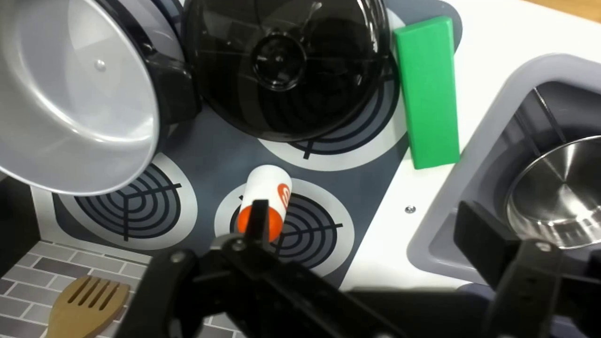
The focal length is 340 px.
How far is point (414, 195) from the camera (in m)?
0.263
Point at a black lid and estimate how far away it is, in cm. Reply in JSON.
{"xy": [286, 108], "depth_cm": 22.0}
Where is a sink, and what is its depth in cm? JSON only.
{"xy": [484, 141], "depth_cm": 23.1}
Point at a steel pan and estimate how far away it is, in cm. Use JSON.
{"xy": [563, 188], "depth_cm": 31.6}
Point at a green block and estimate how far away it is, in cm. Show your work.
Location: (429, 98)
Edges: (422, 21), (435, 166)
Span in pixels = sqrt((435 - 422)^2 + (166 - 21)^2) = 146 px
True span: about 9.1 cm
Distance = focal length * true span / span in pixels = 340 * 9.1 / 146 = 21.2 cm
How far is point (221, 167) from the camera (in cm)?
26.4
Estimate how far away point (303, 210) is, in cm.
28.0
